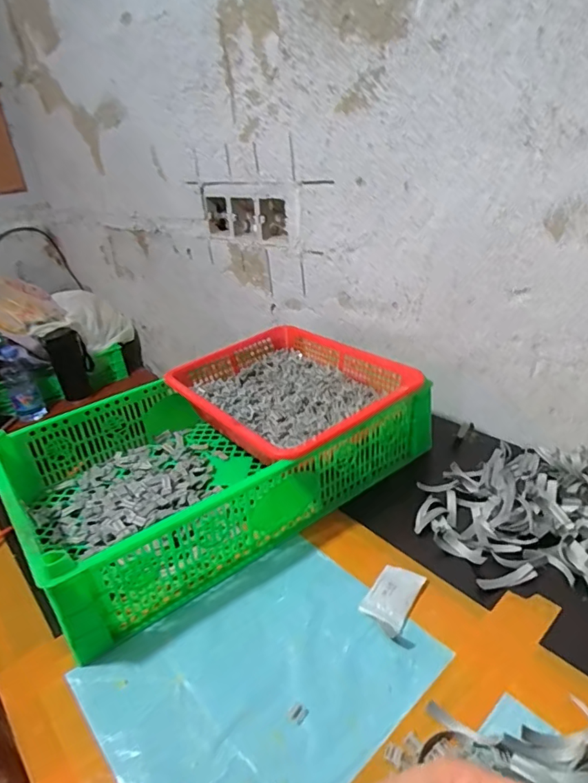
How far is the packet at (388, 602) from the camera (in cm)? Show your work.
Edge pixels: (417, 573), (386, 635)
Real size ≈ 6.3 cm
Size in pixels = √((417 - 386)² + (635 - 573)²) = 69 px
Focal length ≈ 510 px
Depth = focal length × real size / size in pixels = 510 × 6.3 / 69 = 46.6 cm
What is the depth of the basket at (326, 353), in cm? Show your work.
Edge pixels: (164, 376), (423, 383)
Real size ≈ 35.1 cm
Size in pixels = √((423 - 164)² + (383 - 376)²) = 259 px
Depth = focal length × real size / size in pixels = 510 × 35.1 / 259 = 69.1 cm
